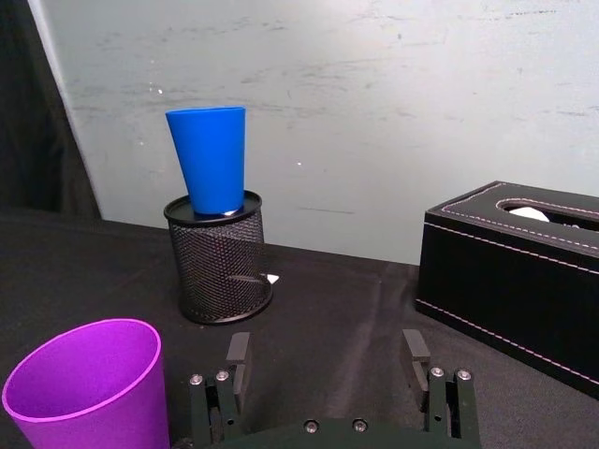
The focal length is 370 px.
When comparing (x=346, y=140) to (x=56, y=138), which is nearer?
(x=346, y=140)

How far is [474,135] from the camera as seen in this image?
57.4 cm

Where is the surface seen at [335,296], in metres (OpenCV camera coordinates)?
(0.036, 0.069, 0.358)

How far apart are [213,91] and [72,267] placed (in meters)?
0.452

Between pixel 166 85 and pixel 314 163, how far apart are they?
36.9 centimetres

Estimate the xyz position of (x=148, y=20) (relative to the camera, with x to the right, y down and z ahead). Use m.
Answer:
(-0.306, -0.418, 0.743)

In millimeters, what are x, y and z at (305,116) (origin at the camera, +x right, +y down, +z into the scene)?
(13, -201, 679)

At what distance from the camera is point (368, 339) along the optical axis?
0.297 m

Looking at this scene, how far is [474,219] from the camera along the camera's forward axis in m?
0.273

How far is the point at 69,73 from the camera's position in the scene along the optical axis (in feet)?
2.926

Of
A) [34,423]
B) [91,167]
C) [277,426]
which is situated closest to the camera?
[34,423]

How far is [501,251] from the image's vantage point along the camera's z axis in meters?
0.255

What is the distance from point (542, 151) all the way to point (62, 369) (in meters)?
0.629

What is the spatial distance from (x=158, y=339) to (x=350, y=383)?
5.52 inches

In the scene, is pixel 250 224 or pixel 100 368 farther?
pixel 250 224

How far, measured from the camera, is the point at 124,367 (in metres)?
0.195

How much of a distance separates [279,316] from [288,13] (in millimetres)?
531

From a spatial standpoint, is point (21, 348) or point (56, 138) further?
point (56, 138)

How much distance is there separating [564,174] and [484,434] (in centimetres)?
48.0

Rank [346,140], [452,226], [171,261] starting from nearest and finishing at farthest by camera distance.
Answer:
[452,226], [171,261], [346,140]

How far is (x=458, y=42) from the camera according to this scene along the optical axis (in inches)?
21.15

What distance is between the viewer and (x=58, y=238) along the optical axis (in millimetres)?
527

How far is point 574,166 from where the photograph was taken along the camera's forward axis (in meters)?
0.535
